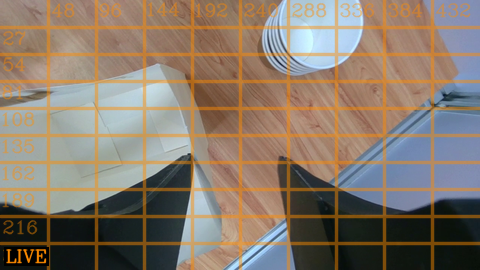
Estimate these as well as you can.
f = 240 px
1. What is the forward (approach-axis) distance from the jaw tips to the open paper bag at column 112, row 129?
0.164 m
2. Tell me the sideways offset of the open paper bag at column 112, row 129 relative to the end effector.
0.195 m to the left
